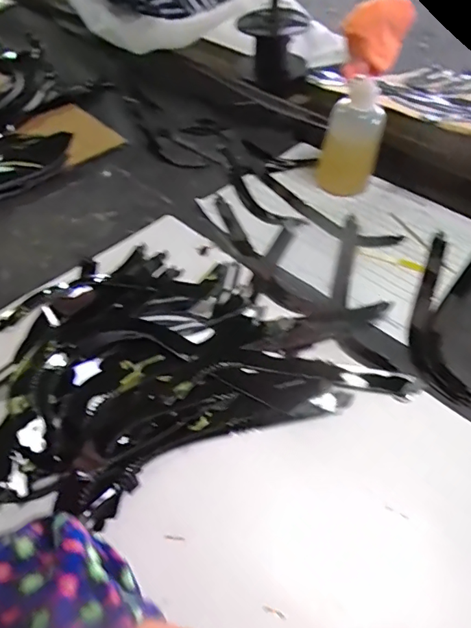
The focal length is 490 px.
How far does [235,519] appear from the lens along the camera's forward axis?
33.3 centimetres

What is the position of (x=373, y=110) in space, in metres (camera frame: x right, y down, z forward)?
(0.154, -0.228, 0.543)

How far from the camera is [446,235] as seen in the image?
524 millimetres

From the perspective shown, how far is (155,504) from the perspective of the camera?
0.335 meters

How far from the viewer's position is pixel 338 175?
58.0 centimetres

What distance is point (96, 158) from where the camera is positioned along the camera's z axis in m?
0.624

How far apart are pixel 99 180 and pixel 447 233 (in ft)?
1.351

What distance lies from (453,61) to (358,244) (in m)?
0.618

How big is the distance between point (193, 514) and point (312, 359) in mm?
160

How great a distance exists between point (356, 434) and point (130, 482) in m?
0.171

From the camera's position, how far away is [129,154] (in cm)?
63.6

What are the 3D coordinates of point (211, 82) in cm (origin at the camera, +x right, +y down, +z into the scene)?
(-3.5, -34.3, 71.7)

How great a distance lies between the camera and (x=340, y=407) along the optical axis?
1.258ft

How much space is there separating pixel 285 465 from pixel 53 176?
448 mm

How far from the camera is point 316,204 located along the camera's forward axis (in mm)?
564

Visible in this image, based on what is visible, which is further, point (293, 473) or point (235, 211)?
point (235, 211)

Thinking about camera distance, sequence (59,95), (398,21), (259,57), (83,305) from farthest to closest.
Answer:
1. (59,95)
2. (259,57)
3. (398,21)
4. (83,305)

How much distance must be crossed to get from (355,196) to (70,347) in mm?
377

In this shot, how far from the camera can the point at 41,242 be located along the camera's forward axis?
1.657 feet

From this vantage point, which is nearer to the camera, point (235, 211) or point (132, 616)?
point (132, 616)

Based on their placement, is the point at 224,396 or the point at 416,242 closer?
the point at 224,396

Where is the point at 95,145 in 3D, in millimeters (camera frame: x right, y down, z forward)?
(-180, -216, 624)

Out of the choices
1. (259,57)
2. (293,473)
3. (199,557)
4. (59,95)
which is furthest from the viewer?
(59,95)
